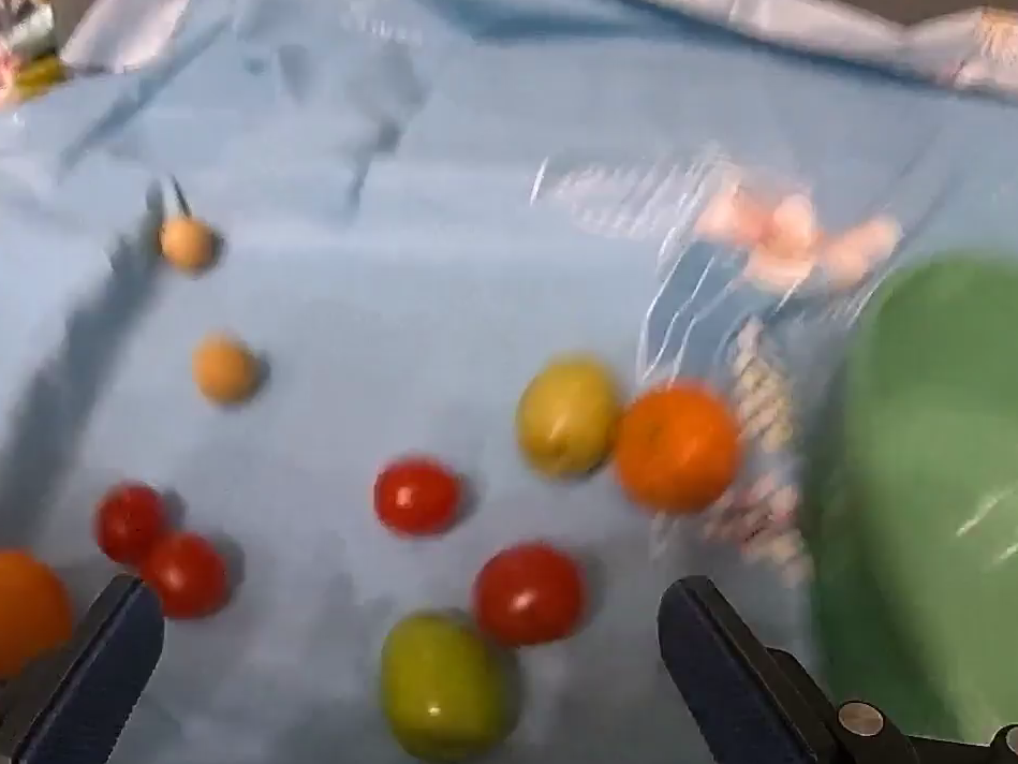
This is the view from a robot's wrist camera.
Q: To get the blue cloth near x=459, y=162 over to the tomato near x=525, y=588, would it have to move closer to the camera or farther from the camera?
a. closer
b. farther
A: a
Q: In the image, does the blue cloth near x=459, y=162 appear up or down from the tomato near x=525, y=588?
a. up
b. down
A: a
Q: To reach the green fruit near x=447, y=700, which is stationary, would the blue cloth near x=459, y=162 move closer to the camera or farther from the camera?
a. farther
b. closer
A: b
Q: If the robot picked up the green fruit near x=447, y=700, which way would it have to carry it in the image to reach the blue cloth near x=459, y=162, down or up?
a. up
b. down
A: a
